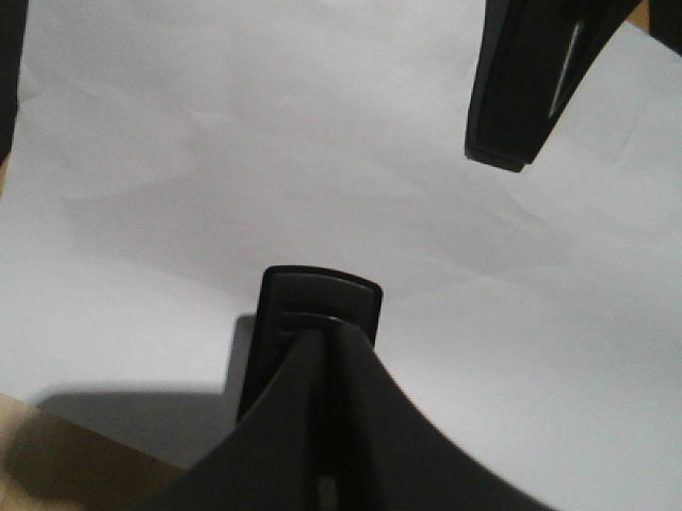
<question>Guess how far the spot at pixel (358, 413) is from the lens. [cm] Round it.</question>
<answer>8</answer>
<question>How far away does the spot at pixel (665, 391) sit from the point where this was shot (cm)? Round it.</question>
<answer>22</answer>
<question>Give me the range from the camera to the white paper seen at (213, 160). [cm] Round it.</question>
<answer>21</answer>
<question>Estimate the camera's range to the spot at pixel (493, 425). [cm] Round it.</question>
<answer>21</answer>
